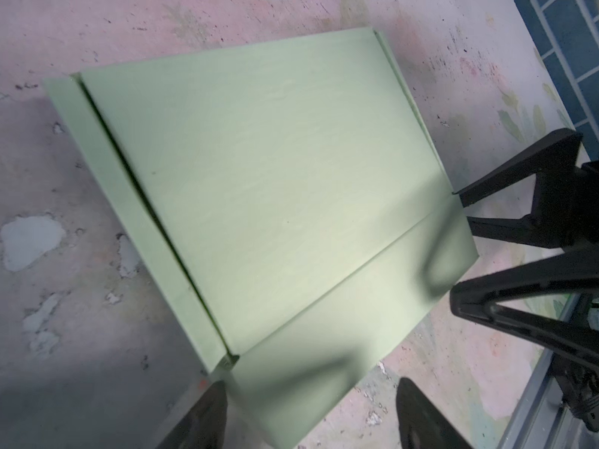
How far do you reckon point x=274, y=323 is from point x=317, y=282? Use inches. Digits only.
0.9

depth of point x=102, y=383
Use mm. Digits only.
100

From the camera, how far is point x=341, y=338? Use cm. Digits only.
10.2

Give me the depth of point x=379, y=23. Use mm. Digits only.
243

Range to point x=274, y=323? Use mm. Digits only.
92

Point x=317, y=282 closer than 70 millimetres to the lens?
nope

